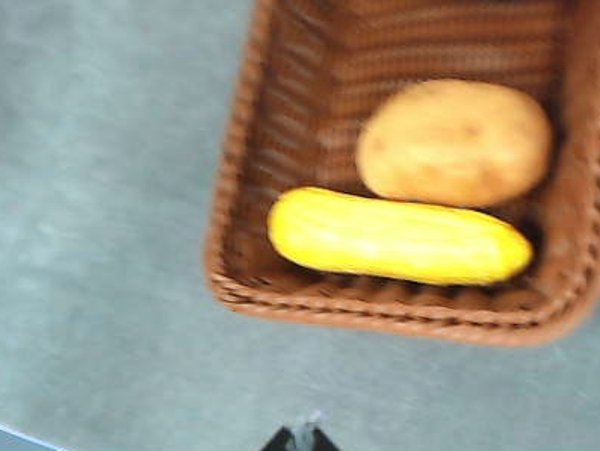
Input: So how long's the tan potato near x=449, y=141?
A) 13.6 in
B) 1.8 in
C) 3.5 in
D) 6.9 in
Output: C) 3.5 in
